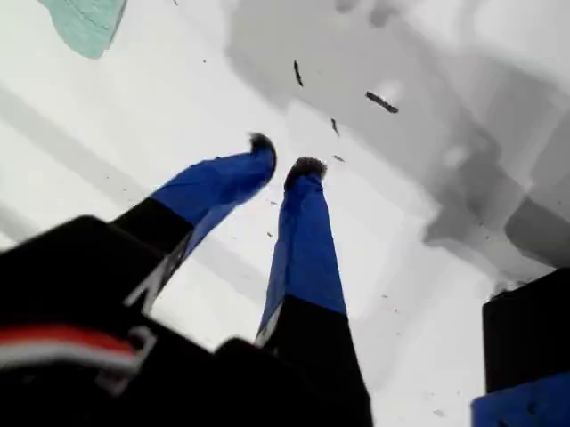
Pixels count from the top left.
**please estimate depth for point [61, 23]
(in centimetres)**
23.7 centimetres.

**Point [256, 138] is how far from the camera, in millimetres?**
Maybe 224 millimetres.

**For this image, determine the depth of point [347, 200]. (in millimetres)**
222 millimetres or so.

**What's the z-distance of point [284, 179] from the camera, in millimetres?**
The camera is 231 millimetres from point [284, 179].

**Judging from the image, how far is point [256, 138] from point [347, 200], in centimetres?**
5.7 centimetres or so.

